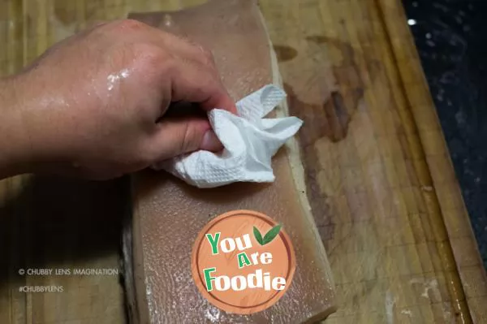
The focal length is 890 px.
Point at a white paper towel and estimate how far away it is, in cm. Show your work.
Pixel: (238, 143)
Edge pixels: (186, 182), (285, 96)
Apparent span = √((285 − 186)² + (182 − 96)²) = 131 px
Real span ≈ 10.5 cm
Distance from the camera = focal length × real span ÷ apparent span = 890 × 10.5 ÷ 131 = 71.3 cm
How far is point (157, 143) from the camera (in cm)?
68.5
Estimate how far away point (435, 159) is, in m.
0.81
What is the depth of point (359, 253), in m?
0.78
